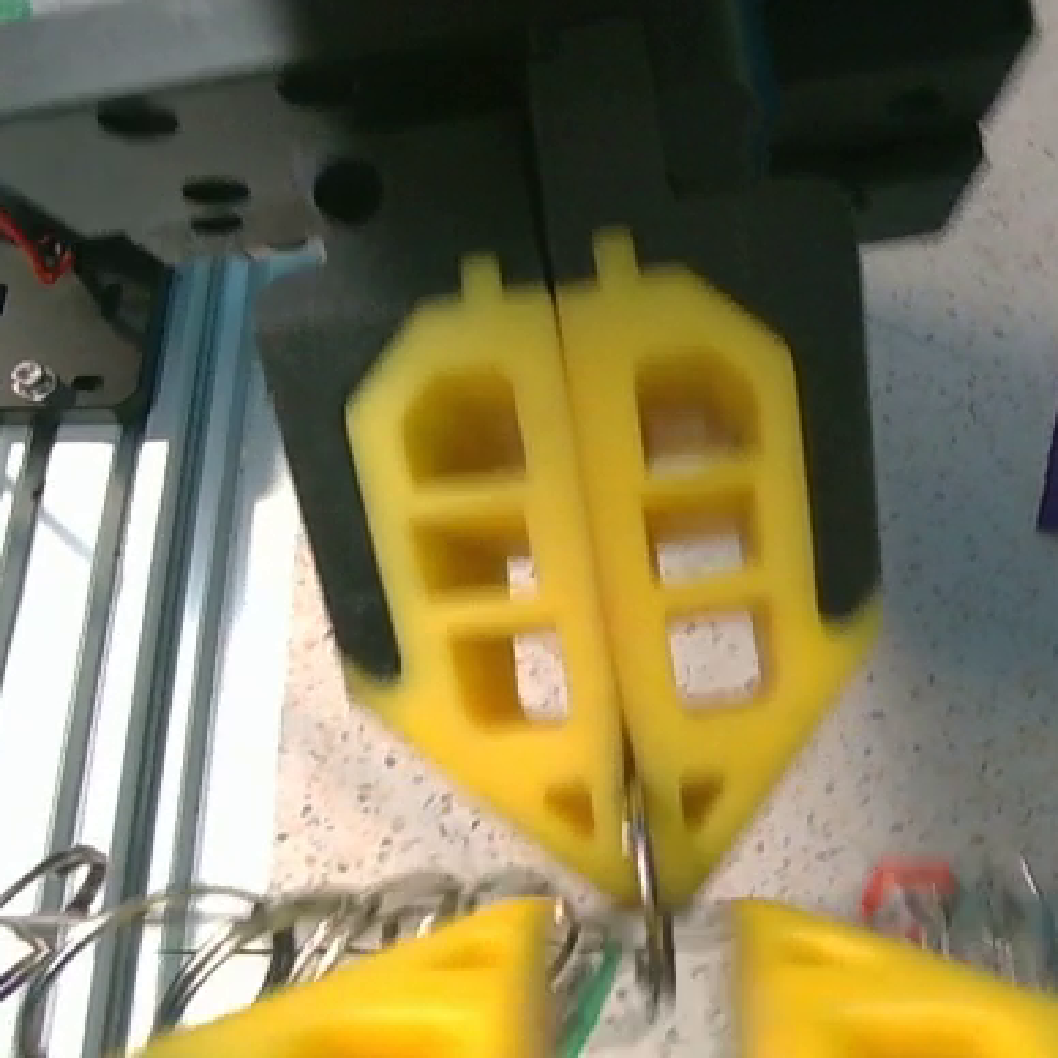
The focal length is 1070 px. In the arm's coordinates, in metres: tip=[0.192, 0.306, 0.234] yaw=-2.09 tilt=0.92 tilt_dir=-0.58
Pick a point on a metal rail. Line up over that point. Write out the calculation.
Metal rail: at (42, 666)
Spot straight below the gripper: (577, 1038)
Offset right in the image ≈ -0.168 m
Offset up in the image ≈ 0.105 m
Image right, in the arm's axes = (cos(yaw), sin(yaw)) = (cos(-2.09), sin(-2.09)) = (-0.496, -0.868)
Image up, in the arm's axes = (-sin(yaw), cos(yaw)) = (0.868, -0.496)
Move = offset right × image right + offset up × image up = -0.168 × (-0.496, -0.868) + 0.105 × (0.868, -0.496) = (0.174, 0.094) m
Goal = tip + move = (0.192, 0.306) + (0.174, 0.094) = (0.366, 0.400) m
Distance to move = √(0.174² + 0.094²) = 0.198 m
Lined up already (within 0.02 m)? 0.198 ≥ 0.02, so no
